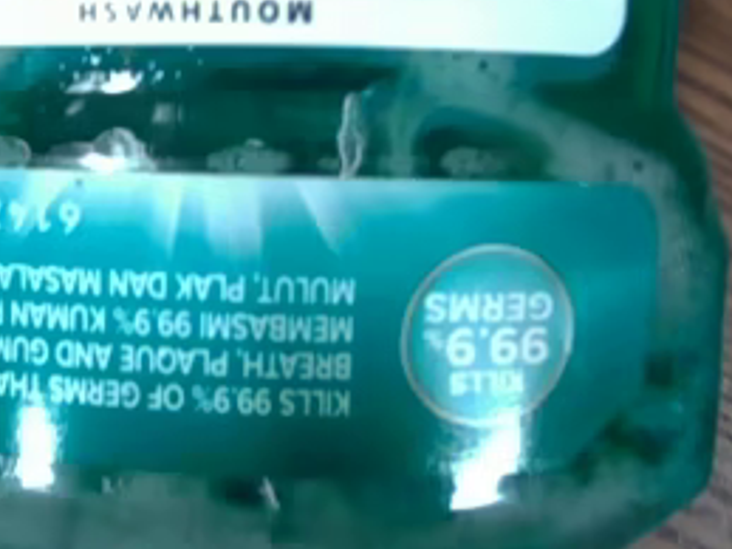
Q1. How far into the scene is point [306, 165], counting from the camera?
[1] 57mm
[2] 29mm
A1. 1

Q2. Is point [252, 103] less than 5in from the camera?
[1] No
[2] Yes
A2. 2

